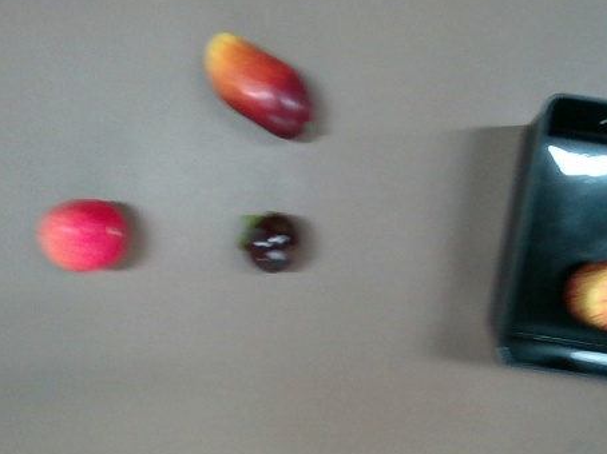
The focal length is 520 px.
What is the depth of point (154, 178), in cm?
55.9
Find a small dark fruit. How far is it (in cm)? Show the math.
Location: (272, 238)
Edges: (261, 268), (277, 213)
Size in pixels = √((277 − 261)² + (268 − 213)²) = 57 px
True size ≈ 5.8 cm
Distance from the camera = focal length × true size / size in pixels = 520 × 5.8 / 57 = 52.9 cm
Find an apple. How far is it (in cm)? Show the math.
Location: (82, 235)
Edges: (82, 199), (82, 270)
Size in pixels = 270 − 199 = 71 px
True size ≈ 7.1 cm
Distance from the camera = focal length × true size / size in pixels = 520 × 7.1 / 71 = 52.0 cm
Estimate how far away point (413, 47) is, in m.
0.52
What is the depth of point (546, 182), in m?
0.54
